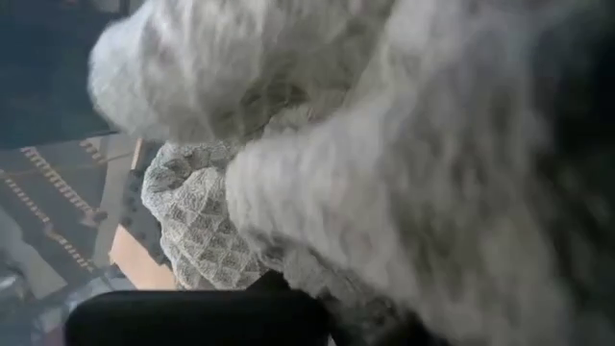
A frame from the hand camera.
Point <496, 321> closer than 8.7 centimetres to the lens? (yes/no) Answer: Yes.
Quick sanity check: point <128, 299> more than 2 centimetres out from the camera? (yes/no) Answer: Yes.
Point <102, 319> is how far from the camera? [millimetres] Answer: About 36 millimetres.
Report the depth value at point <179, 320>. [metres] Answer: About 0.036 metres.
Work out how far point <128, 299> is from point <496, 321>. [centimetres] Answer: About 4.4 centimetres.
